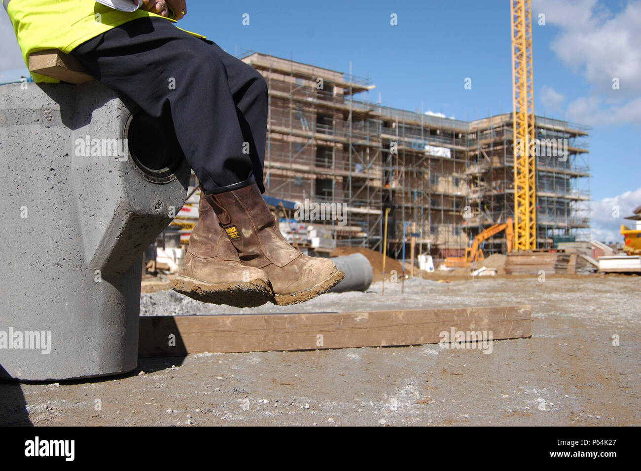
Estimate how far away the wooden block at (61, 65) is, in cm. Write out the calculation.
Endpoints: (28, 60), (93, 78)
True size ≈ 24.9 cm
Size in pixels = √((93 - 28)² + (78 - 60)²) = 67 px
Focal length ≈ 510 px
Depth = focal length · true size / size in pixels = 510 · 24.9 / 67 = 189.5 cm
